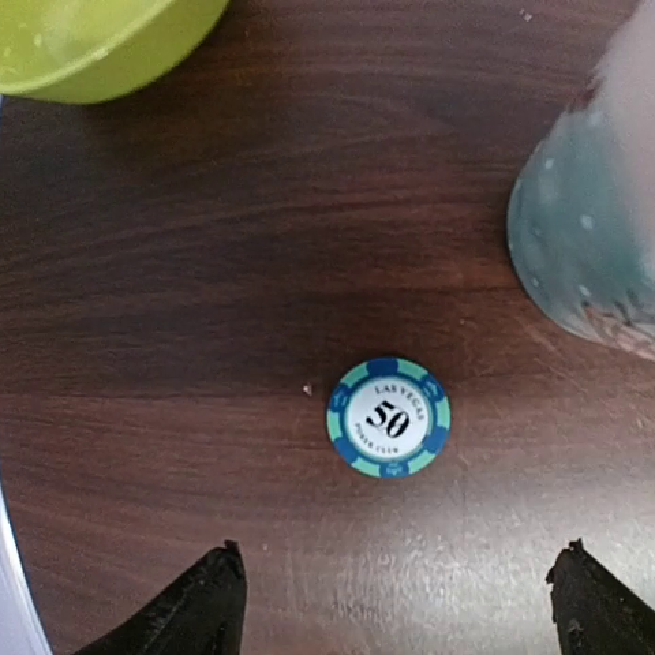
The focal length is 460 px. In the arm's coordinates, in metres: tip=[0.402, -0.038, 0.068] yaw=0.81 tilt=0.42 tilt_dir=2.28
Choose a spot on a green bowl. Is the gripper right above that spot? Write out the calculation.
Green bowl: pixel (63, 51)
Spot straight below the gripper: (392, 492)
Gap right in the picture: about -0.138 m
Gap up in the picture: about 0.175 m
Picture right, in the arm's axes = (cos(yaw), sin(yaw)) = (cos(0.81), sin(0.81)) = (0.689, 0.724)
Picture up, in the arm's axes = (-sin(yaw), cos(yaw)) = (-0.724, 0.689)
Move = gap right * picture right + gap up * picture up = -0.138 * (0.689, 0.724) + 0.175 * (-0.724, 0.689) = (-0.222, 0.021) m
Goal = tip + move = (0.402, -0.038) + (-0.222, 0.021) = (0.180, -0.017) m
Distance to move = sqrt((-0.222)^2 + 0.021^2) = 0.223 m
Lined up (within 0.02 m)? 0.223 >= 0.02, so no
